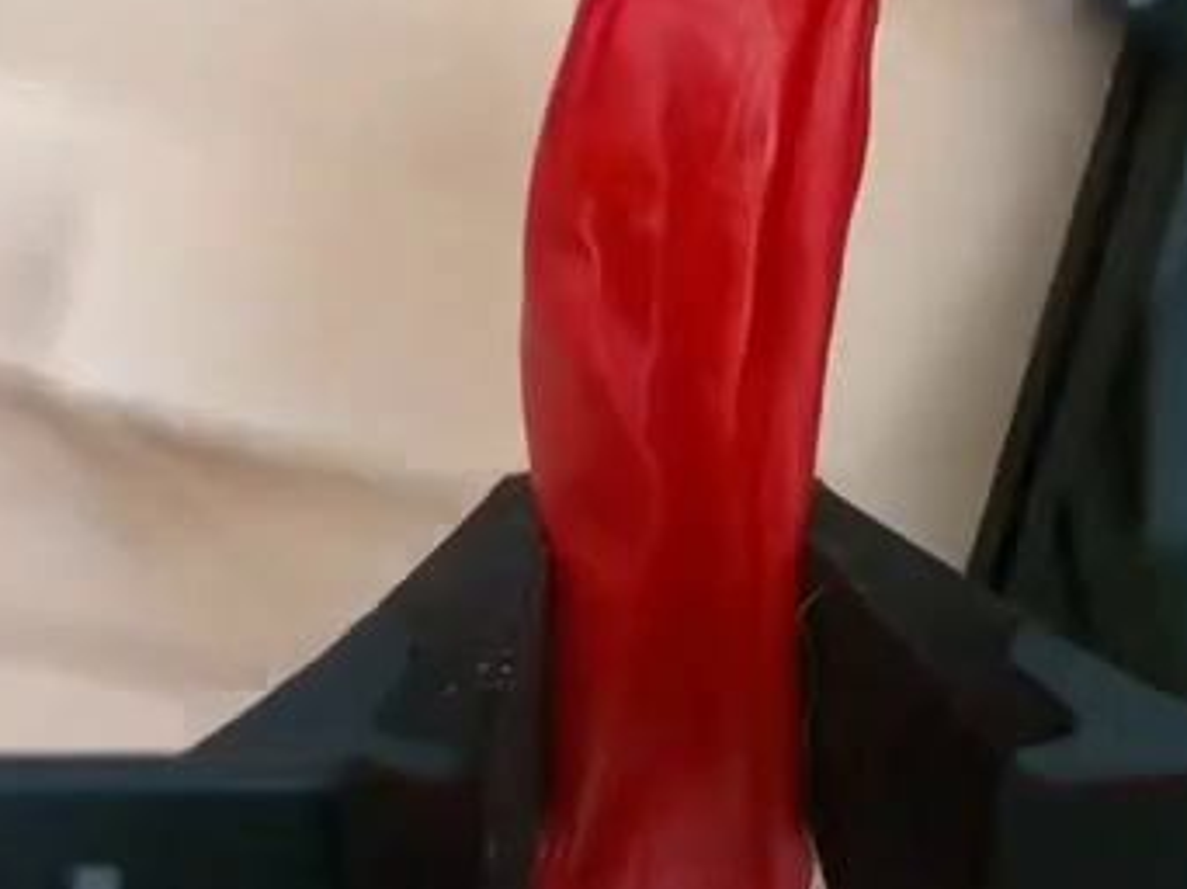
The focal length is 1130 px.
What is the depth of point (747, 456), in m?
0.09
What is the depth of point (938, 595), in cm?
7.7
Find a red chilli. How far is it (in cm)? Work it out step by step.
Pixel: (713, 213)
Edge pixels: (527, 285), (829, 326)
Span in pixels = sqrt((829 - 527)^2 + (326 - 285)^2) = 305 px
Actual span ≈ 2.4 cm
Depth = focal length * actual span / span in pixels = 1130 * 2.4 / 305 = 8.9 cm
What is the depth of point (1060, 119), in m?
0.20
